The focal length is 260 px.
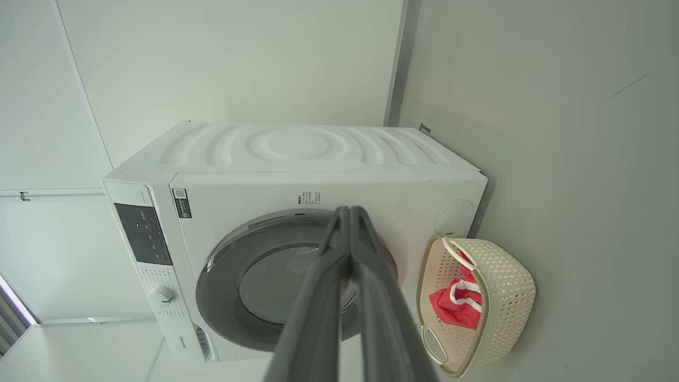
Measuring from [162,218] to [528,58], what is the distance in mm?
828

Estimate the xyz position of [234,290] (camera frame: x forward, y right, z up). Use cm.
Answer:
(62.6, -26.1, -24.6)

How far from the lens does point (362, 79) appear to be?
3.456 ft

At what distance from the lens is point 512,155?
0.58 meters

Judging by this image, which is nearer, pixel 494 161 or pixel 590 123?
pixel 590 123

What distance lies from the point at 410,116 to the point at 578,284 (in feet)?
2.78

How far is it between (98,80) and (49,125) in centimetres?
29.2

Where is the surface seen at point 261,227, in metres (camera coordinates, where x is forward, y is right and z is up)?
(0.534, -0.163, -0.075)

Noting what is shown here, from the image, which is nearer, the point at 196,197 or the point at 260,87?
the point at 196,197

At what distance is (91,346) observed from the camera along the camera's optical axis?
4.222 feet

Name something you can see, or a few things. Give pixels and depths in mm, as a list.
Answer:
- cream basket (507, 298): 468 mm
- white washing machine (298, 153): 691 mm
- red clothes (453, 308): 551 mm

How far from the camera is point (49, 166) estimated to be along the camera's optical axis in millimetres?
1041

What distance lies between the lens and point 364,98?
108.6cm

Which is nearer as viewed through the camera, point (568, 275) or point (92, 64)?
point (568, 275)

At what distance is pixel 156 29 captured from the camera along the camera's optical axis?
2.982ft

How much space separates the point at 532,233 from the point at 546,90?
28.0 centimetres

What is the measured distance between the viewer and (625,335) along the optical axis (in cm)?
33.9

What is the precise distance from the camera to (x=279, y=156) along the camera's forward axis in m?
0.68
